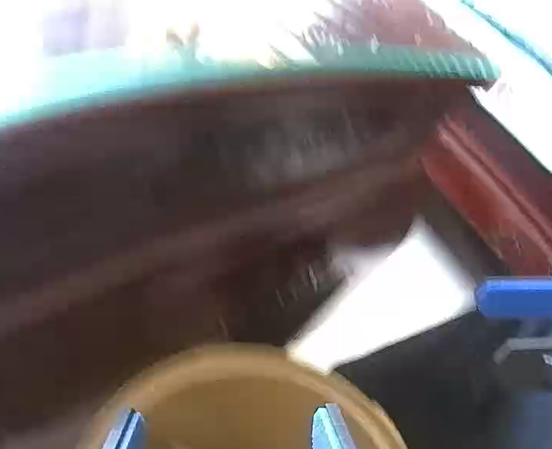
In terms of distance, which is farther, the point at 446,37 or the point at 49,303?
the point at 446,37

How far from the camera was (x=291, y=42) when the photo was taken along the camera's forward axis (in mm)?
202

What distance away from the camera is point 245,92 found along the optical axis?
0.610 feet

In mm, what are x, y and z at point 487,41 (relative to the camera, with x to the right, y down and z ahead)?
(418, -372, 825)

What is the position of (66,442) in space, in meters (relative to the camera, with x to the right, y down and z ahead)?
(-0.151, 0.154, 0.293)

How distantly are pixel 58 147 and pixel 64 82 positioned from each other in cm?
2.9

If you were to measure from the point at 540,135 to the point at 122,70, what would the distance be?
0.76 meters

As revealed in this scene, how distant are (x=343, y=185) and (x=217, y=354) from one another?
0.17 m

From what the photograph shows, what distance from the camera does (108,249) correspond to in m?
0.23

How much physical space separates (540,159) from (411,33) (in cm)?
54.0

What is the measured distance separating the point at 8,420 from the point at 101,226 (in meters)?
0.15

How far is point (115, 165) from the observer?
18.4cm

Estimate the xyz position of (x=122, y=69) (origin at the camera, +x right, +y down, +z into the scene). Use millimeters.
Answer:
(-48, -51, 142)

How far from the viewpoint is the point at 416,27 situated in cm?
32.1

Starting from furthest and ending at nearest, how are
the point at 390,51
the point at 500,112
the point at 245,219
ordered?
1. the point at 500,112
2. the point at 245,219
3. the point at 390,51

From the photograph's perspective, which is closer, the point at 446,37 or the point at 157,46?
the point at 157,46

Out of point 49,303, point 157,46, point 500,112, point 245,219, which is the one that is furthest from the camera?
point 500,112

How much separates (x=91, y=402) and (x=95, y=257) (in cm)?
14.4

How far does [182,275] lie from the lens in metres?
0.30

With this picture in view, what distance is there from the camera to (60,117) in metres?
0.13

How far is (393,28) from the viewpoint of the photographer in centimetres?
28.8

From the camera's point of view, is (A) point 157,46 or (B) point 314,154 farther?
(B) point 314,154

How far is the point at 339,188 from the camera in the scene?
0.38m
